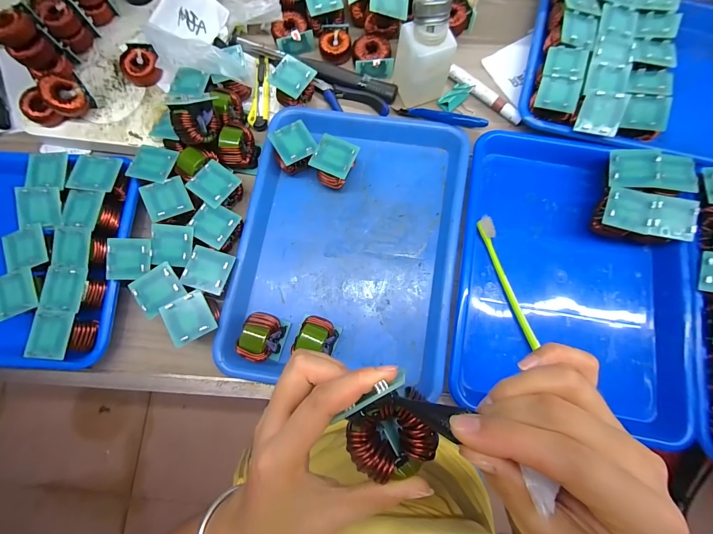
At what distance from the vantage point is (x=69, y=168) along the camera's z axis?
1.136 feet

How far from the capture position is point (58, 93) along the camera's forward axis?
353mm

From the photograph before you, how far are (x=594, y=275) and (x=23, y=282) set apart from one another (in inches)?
25.20

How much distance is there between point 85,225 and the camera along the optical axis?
0.328m

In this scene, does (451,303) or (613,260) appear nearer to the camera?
(451,303)

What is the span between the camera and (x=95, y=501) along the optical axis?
123.5cm

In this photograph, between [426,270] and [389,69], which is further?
[389,69]

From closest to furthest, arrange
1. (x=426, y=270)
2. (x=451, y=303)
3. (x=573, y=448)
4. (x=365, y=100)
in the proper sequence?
1. (x=573, y=448)
2. (x=451, y=303)
3. (x=426, y=270)
4. (x=365, y=100)

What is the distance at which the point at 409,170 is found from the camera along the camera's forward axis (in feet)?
1.250

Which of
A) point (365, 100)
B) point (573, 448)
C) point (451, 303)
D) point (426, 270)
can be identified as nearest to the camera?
point (573, 448)

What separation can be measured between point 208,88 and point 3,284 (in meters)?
0.309

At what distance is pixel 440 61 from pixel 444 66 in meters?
0.019

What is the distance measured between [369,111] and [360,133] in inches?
1.86

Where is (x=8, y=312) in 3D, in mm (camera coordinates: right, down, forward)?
(-359, 47, 312)

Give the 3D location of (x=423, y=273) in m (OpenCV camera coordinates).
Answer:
(0.080, 0.008, 0.359)

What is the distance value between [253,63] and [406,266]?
0.354 metres

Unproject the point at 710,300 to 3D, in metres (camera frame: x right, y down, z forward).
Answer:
(0.384, 0.036, 0.326)

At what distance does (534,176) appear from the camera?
0.388m

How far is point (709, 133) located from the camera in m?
0.425

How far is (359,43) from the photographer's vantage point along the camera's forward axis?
0.408m

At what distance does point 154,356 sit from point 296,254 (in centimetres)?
20.0

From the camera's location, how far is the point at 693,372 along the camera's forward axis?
1.035 ft

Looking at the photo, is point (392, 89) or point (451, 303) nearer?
point (451, 303)
